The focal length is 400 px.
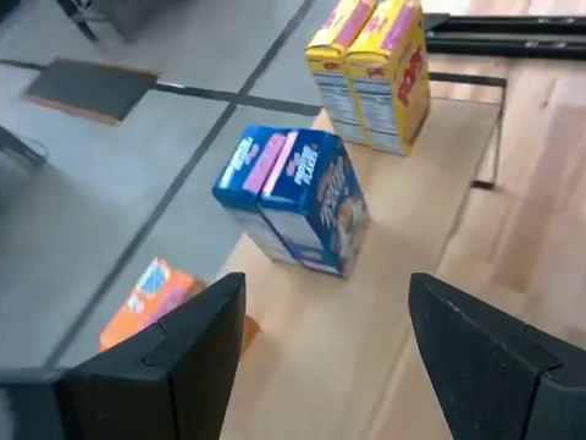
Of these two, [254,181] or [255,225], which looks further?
[255,225]

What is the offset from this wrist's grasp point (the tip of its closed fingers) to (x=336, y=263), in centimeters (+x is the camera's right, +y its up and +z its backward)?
(2.5, -1.6, -22.0)

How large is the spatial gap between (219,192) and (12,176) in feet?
9.933

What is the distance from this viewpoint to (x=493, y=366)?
0.068 meters

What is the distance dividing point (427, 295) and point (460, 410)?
0.025 m

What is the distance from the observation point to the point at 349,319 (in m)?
0.340

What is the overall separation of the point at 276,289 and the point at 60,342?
181.1 cm

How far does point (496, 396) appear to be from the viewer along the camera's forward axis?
0.067m

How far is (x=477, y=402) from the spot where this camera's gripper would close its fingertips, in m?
0.046

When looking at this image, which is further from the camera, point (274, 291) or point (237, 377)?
point (274, 291)

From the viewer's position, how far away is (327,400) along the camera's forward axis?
1.020ft

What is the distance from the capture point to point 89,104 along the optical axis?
2807 mm

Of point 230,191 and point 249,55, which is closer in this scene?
point 230,191

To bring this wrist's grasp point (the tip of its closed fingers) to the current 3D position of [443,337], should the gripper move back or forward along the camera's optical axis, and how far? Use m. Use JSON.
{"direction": "back", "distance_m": 0.024}

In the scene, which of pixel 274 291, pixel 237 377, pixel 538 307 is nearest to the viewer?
pixel 237 377

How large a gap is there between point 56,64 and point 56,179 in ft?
4.840

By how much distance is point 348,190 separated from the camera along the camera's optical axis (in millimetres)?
324

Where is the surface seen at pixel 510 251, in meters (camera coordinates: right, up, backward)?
(0.260, -0.037, -0.467)

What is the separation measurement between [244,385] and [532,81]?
0.582 metres

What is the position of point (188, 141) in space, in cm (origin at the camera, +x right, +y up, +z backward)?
(-58.0, 43.7, -220.2)

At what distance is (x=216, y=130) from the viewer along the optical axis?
2.165 m

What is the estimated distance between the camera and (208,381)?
7.5 cm

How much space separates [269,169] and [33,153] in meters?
2.968

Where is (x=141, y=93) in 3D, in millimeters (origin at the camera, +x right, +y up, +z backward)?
(-1015, 843, -2641)

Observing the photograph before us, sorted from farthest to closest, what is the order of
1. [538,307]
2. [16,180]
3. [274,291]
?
[16,180]
[538,307]
[274,291]

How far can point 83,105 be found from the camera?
111.47 inches

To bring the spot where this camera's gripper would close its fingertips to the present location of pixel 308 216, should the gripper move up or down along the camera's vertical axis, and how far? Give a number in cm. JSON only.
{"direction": "up", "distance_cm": 2.2}
